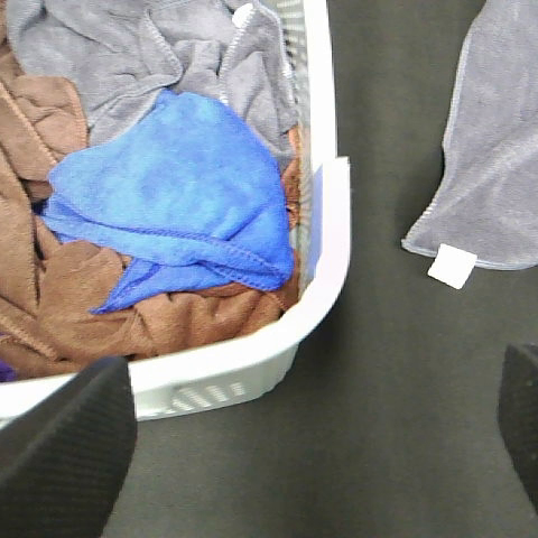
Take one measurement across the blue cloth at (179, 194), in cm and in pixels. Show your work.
Actual size: about 15.4 cm
Edge pixels: (42, 213), (280, 181)
Size in the image = sqrt((280 - 42)^2 + (213 - 181)^2) = 240 px
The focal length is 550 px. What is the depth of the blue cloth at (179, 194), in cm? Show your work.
Depth = focal length * actual size / size in the image = 550 * 15.4 / 240 = 35.3 cm
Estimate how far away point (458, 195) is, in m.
0.407
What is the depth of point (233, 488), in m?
0.333
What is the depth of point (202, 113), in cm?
36.5
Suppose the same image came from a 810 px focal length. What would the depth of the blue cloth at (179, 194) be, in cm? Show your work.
Depth = focal length * actual size / size in the image = 810 * 15.4 / 240 = 52.0 cm
